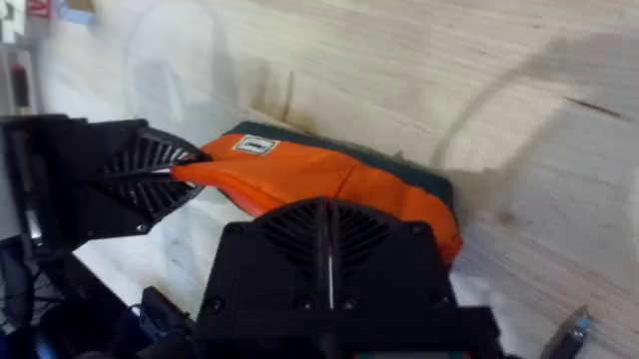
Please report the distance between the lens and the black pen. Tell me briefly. Roughly 234 millimeters.
